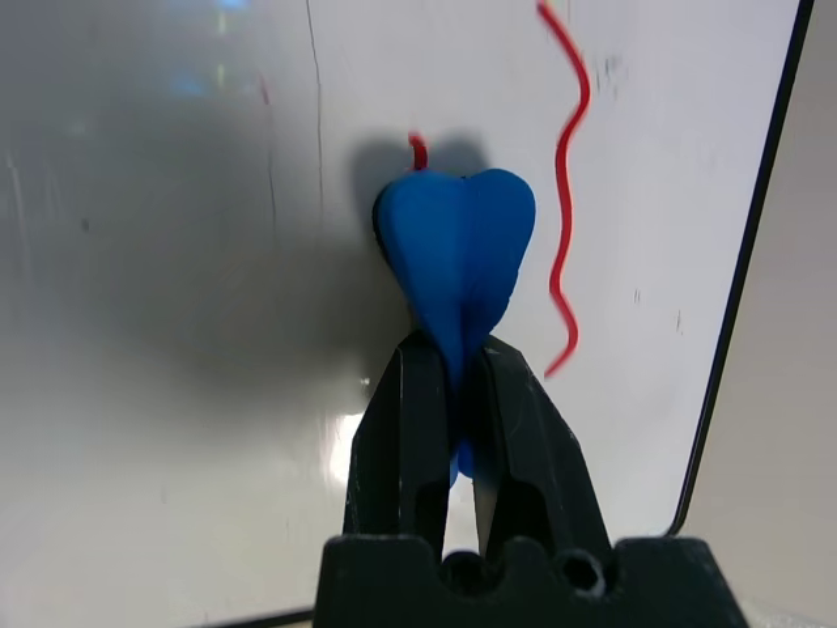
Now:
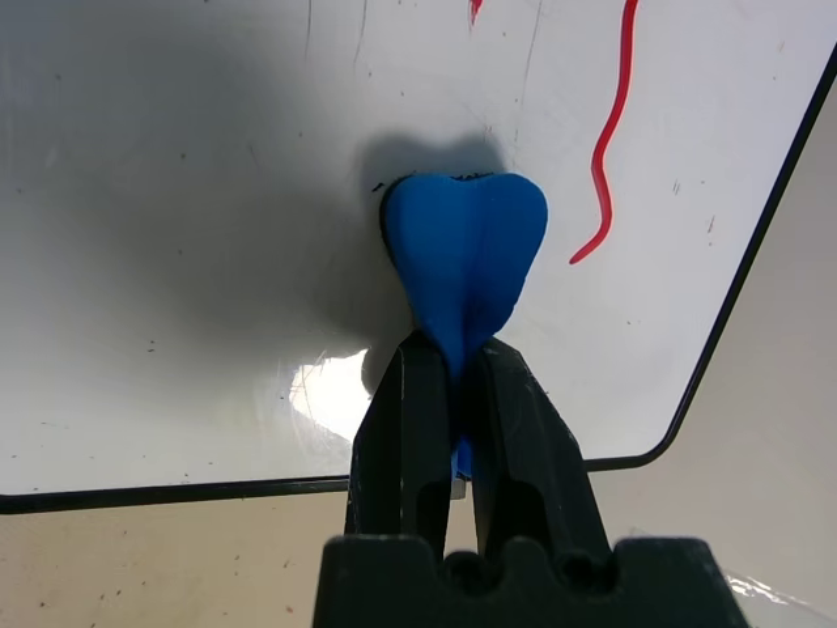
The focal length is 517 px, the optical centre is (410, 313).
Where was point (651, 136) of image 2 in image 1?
[612, 279]
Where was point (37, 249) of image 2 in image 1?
[97, 449]
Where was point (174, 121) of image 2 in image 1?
[202, 335]
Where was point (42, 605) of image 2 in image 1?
out of view
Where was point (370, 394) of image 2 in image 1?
hidden
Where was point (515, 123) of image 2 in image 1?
hidden
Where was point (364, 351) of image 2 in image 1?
hidden
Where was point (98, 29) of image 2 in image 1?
[142, 280]
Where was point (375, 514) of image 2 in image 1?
on the gripper
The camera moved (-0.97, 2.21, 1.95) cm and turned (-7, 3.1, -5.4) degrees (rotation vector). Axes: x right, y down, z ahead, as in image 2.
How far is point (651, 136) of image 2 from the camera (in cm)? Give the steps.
Same point in image 1: (612, 279)
Lens distortion: small
Without the rotation = (612, 279) rotated by (7, -3.1, 5.4) degrees = (588, 234)
Shift in y = 234 - 136 = 98 px
Pixels from centre = 234 - 313 = -79 px
Depth = (focal length · move down - pixels from centre · move ahead) / shift = (517 · 2.21 - (-79) · 1.95) / 98 = (1142.57 - (-154.05)) / 98 = 1296.62 / 98 = 13.2 cm
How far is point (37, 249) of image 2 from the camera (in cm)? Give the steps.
Same point in image 1: (97, 449)
Lens distortion: small
Without the rotation = (97, 449) rotated by (7, -3.1, 5.4) degrees = (56, 355)
Shift in y = 355 - 249 = 106 px
Pixels from centre = 355 - 313 = 42 px
Depth = (focal length · move down - pixels from centre · move ahead) / shift = (517 · 2.21 - 42 · 1.95) / 106 = (1142.57 - 81.9) / 106 = 1060.67 / 106 = 10.0 cm
